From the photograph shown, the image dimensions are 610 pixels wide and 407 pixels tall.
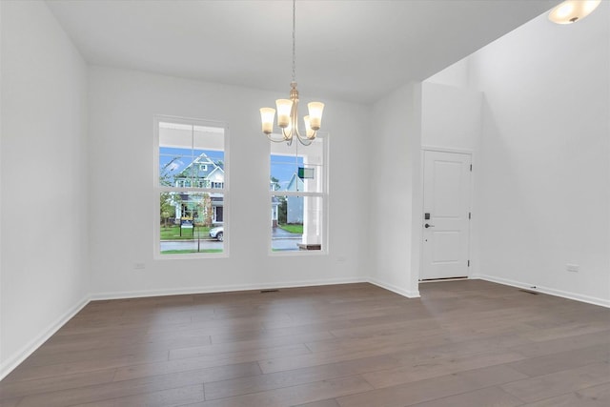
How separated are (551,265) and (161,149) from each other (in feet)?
17.9

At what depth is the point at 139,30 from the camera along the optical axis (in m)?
2.98

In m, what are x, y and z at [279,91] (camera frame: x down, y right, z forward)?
(-1.58, -0.36, 4.48)

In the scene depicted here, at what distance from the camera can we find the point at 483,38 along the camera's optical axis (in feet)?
10.1

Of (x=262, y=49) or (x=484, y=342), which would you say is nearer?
(x=484, y=342)

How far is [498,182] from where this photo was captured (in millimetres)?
5062

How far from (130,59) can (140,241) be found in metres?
2.13

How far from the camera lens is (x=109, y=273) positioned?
3820 mm

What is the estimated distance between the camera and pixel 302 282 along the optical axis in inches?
182

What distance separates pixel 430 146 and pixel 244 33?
3386mm

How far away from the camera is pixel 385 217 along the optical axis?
4.61 metres

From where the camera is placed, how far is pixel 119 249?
3848 millimetres

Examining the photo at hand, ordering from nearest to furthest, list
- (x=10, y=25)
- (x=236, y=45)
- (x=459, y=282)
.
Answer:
1. (x=10, y=25)
2. (x=236, y=45)
3. (x=459, y=282)

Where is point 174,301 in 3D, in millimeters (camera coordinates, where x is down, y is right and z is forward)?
(1167, -1547, 3760)

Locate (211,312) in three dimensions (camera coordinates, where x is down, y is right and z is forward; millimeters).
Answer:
(1162, -1004, 3381)

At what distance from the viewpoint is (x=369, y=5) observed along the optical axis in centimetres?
260

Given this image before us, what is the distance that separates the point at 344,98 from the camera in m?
4.74

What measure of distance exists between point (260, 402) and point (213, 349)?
83 cm

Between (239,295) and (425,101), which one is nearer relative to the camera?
(239,295)

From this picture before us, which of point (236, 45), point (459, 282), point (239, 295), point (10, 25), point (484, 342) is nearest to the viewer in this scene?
point (10, 25)

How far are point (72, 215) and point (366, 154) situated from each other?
3906 millimetres

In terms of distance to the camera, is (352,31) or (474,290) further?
(474,290)

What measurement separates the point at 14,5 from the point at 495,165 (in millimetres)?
5926
